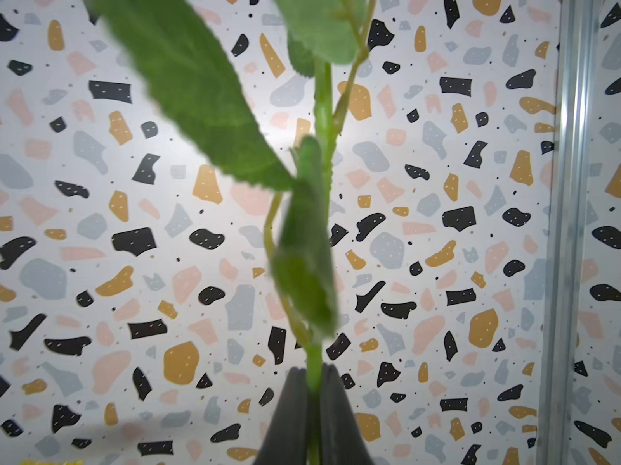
The 3D distance between the spot at pixel column 512, row 273 and the spot at pixel column 230, row 268 comes to 47.1cm.
The distance of the spot at pixel column 96, row 45 from the spot at pixel column 185, row 445 is about 56.4cm.
The 3D distance between the spot at pixel column 89, row 381 and the spot at pixel column 534, row 222 comes to 74.4cm.
The photo places the spot at pixel column 230, row 268 at a depth of 40.1cm.
